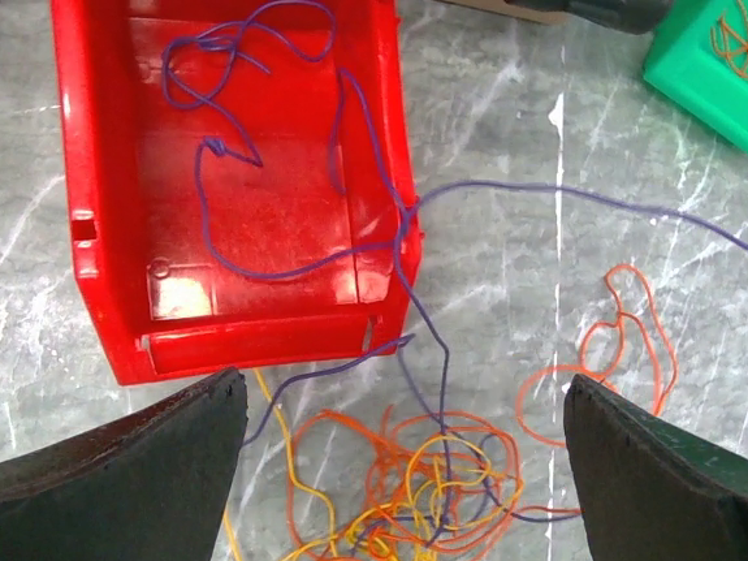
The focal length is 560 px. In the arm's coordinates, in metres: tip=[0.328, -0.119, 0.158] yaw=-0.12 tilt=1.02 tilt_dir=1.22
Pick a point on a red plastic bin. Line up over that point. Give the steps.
Red plastic bin: pixel (189, 319)
Spot straight below the gripper: (316, 375)
Offset right in the image ≈ -0.060 m
Offset up in the image ≈ 0.024 m
Image right, in the arm's axes = (cos(yaw), sin(yaw)) = (cos(-0.12), sin(-0.12)) = (0.993, -0.120)
Image up, in the arm's axes = (-sin(yaw), cos(yaw)) = (0.120, 0.993)
Move = offset right × image right + offset up × image up = -0.060 × (0.993, -0.120) + 0.024 × (0.120, 0.993) = (-0.057, 0.031) m
Target = tip + move = (0.328, -0.119) + (-0.057, 0.031) = (0.271, -0.088) m
Length of the move = √((-0.057)² + 0.031²) = 0.065 m
Lined up before moving (within 0.02 m)? 0.065 ≥ 0.02, so no
